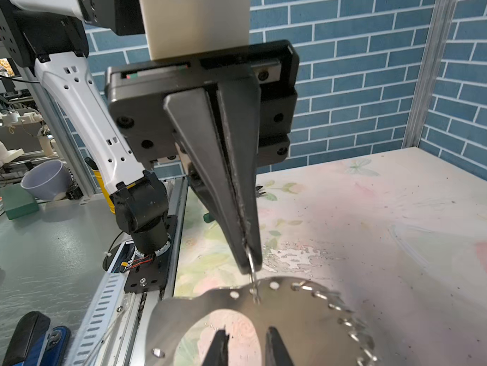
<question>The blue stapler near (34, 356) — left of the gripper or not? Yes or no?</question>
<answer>yes</answer>
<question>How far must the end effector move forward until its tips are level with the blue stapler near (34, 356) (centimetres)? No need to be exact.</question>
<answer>12</answer>
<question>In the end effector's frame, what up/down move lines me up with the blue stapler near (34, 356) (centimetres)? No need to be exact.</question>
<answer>down 21</answer>
